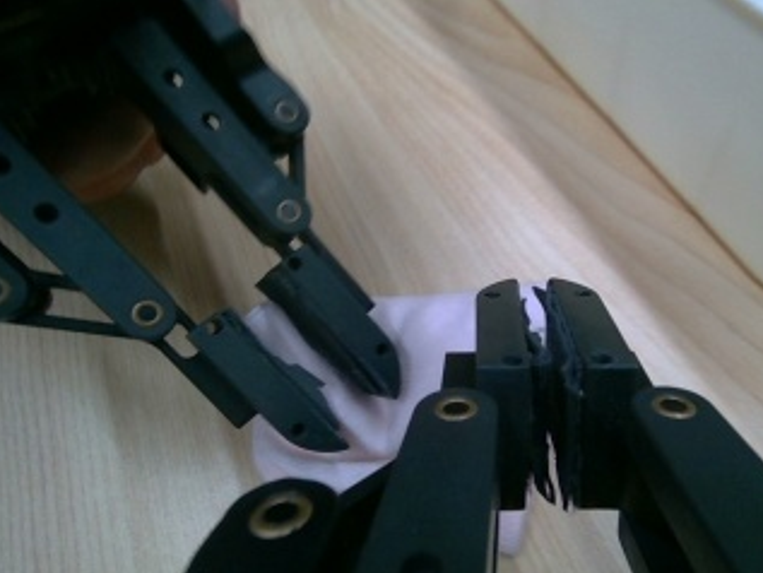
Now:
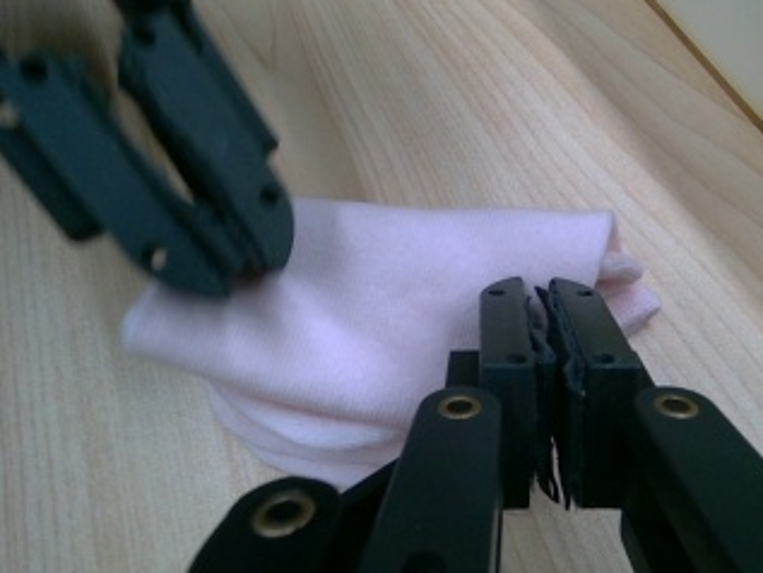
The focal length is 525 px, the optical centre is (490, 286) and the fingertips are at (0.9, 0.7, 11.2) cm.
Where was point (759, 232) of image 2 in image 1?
[696, 306]
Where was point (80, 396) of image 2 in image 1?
[125, 478]
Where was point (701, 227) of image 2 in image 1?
[647, 304]
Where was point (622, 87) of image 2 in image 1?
[577, 186]
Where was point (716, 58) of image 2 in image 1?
[653, 158]
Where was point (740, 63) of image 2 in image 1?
[671, 163]
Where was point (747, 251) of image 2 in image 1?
[686, 323]
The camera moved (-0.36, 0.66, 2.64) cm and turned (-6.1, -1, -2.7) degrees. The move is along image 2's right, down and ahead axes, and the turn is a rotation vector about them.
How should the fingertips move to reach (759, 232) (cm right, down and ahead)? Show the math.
Same point in image 1: (696, 306)
Lens distortion: small
Without the rotation = (696, 306) rotated by (6.1, 1, 2.7) degrees = (707, 260)
Shift in x = 707 - 759 = -52 px
Pixels from centre = 707 - 490 = 217 px
Depth = (focal length × move right - pixels from centre × move ahead) / shift = (525 × (-0.36) - 217 × 2.64) / (-52) = (-189 - 572.88) / (-52) = -761.88 / (-52) = 14.7 cm
Right of the camera = (x - centre x) × depth / focal length = (759 - 490) × 14.7 / 525 = 7.5 cm
Down from the camera = (y - centre y) × depth / focal length = (232 - 286) × 14.7 / 525 = -1.5 cm
Offset = (right, down, depth) - fingertips = (7.5, -1.5, 14.7) - (0.9, 0.7, 11.2) = (6.6, -2.2, 3.5) cm
Between the fingers? no
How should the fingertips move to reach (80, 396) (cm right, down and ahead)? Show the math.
Same point in image 1: (125, 478)
Lens distortion: small
Without the rotation = (125, 478) rotated by (6.1, 1, 2.7) degrees = (142, 399)
Shift in x = 142 - 80 = 62 px
Pixels from centre = 142 - 490 = -348 px
Depth = (focal length × move right - pixels from centre × move ahead) / shift = (525 × (-0.36) - (-348) × 2.64) / 62 = (-189 - (-918.72)) / 62 = 729.72 / 62 = 11.8 cm
Right of the camera = (x - centre x) × depth / focal length = (80 - 490) × 11.8 / 525 = -9.2 cm
Down from the camera = (y - centre y) × depth / focal length = (396 - 286) × 11.8 / 525 = 2.5 cm
Offset = (right, down, depth) - fingertips = (-9.2, 2.5, 11.8) - (0.9, 0.7, 11.2) = (-10.1, 1.8, 0.6) cm
Between the fingers? no
